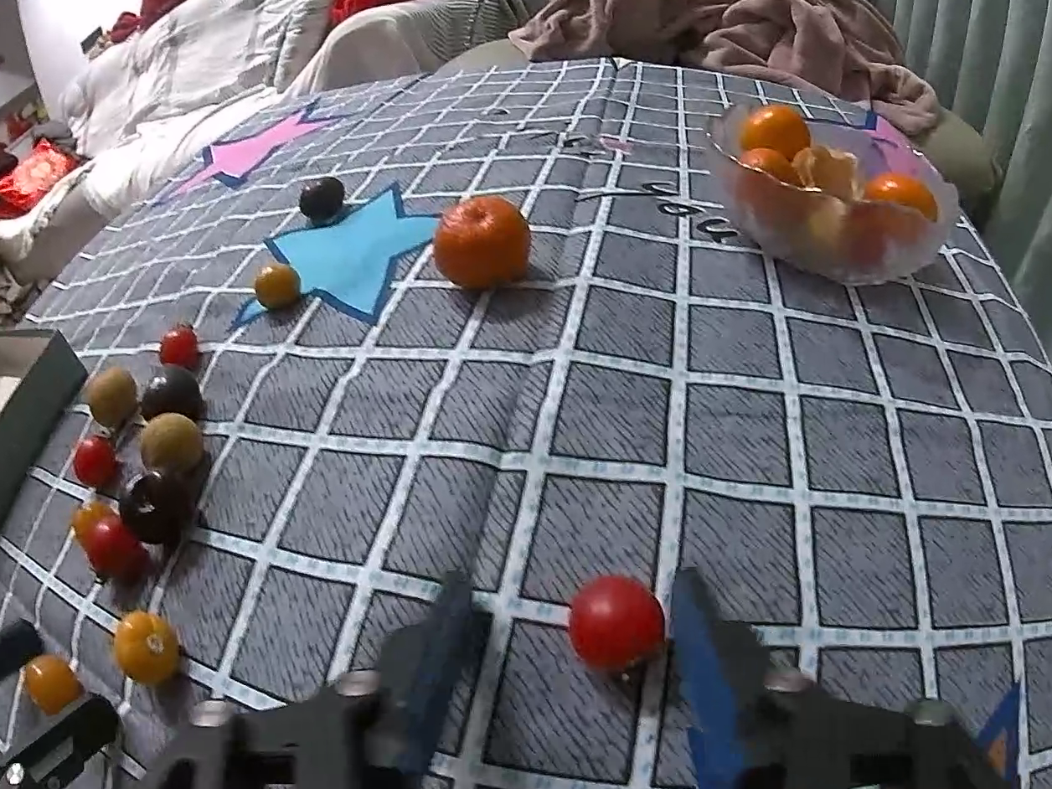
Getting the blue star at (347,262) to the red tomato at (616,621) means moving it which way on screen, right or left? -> Right
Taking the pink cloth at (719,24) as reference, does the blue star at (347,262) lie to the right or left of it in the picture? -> Left
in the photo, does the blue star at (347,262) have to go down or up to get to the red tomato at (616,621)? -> Down
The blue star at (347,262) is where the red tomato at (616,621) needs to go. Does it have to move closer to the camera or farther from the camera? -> Farther
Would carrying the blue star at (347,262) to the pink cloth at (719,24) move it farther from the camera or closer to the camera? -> Farther
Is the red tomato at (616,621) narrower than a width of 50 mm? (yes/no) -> Yes
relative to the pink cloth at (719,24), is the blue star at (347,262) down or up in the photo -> Down
